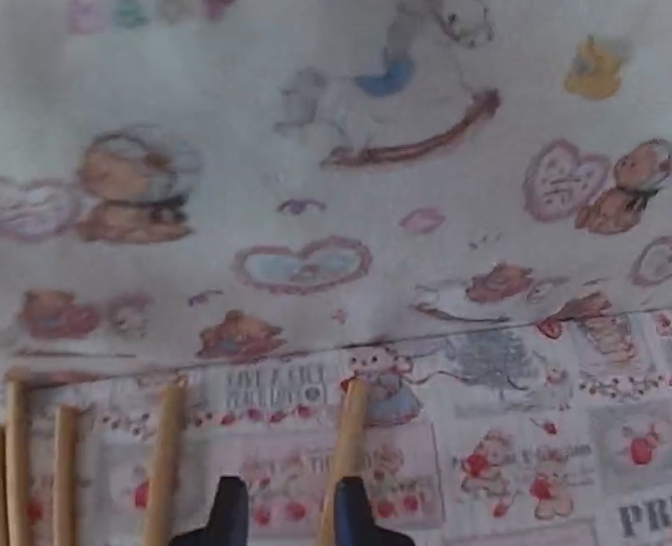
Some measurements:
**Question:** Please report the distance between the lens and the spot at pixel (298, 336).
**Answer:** The depth is 16.2cm.

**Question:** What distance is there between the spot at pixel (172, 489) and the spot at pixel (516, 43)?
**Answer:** 15.6cm

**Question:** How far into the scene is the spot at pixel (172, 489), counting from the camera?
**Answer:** It's roughly 14.5cm from the lens.

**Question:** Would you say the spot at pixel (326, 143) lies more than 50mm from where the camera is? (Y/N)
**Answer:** Y

